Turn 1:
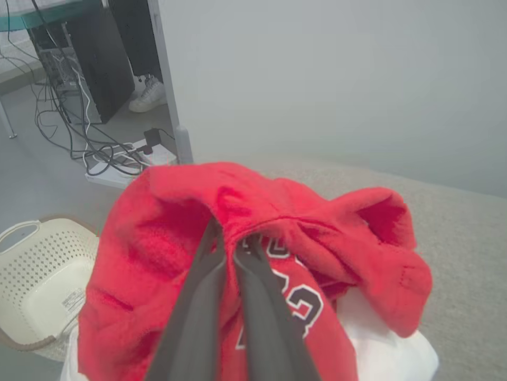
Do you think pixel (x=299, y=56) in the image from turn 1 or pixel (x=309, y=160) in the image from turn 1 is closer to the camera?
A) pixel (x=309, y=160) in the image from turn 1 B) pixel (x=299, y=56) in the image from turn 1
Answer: A)
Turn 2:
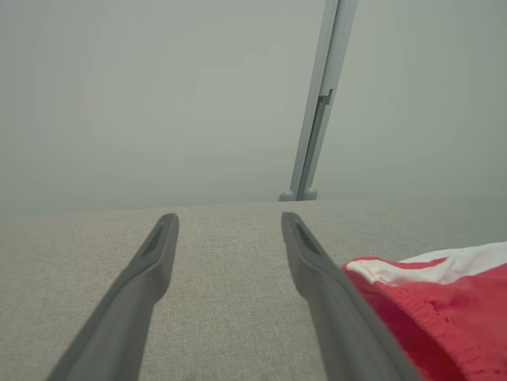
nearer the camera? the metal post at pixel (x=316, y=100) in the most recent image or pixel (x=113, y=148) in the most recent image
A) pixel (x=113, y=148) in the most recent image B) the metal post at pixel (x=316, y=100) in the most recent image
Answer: A)
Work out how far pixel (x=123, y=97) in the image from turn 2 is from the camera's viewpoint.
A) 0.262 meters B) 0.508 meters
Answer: B)
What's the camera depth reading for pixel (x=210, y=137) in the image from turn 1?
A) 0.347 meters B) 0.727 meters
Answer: B)
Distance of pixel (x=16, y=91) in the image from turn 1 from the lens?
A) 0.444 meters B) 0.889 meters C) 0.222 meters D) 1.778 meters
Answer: D)
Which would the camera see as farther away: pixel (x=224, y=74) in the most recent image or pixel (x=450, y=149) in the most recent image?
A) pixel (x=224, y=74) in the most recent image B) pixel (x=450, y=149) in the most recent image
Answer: B)
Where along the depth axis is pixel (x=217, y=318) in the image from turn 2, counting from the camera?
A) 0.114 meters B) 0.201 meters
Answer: B)
